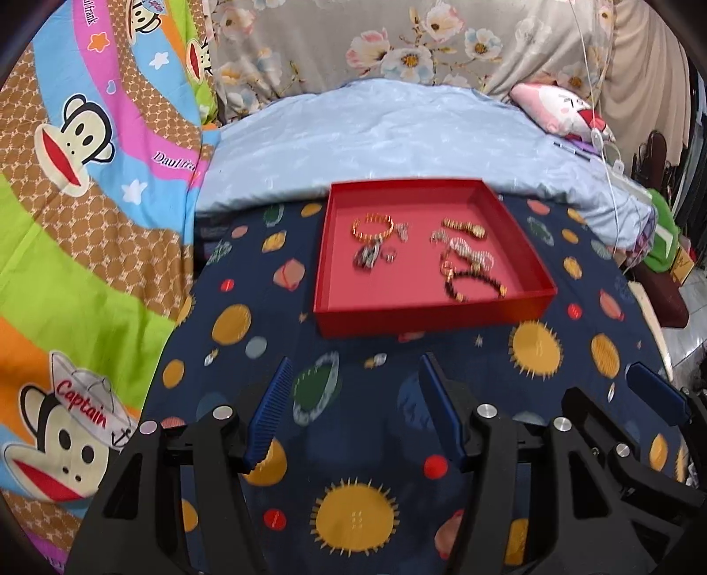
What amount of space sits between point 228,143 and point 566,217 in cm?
86.4

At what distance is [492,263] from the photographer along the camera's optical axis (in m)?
0.296

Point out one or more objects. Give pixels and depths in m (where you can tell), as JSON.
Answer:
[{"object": "gold bangle", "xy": [372, 226]}, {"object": "red tray", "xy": [433, 312], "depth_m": 0.233}]

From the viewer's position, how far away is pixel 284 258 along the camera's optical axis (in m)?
0.359

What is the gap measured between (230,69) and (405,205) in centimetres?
104.0

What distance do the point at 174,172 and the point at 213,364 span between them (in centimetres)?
44.4

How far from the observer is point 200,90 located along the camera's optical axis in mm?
648

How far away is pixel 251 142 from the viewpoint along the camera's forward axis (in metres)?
0.619

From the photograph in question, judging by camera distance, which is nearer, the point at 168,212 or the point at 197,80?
the point at 168,212

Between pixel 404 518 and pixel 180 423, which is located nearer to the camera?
pixel 404 518

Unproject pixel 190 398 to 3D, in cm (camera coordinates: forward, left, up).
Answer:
(23.2, 17.2, -11.7)

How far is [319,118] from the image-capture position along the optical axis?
71.1 cm

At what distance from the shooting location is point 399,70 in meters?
0.844

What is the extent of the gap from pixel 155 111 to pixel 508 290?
840 mm

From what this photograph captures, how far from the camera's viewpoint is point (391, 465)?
0.607 feet

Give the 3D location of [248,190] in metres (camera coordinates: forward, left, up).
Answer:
(0.430, 0.184, 0.170)

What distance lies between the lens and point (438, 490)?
0.165 meters
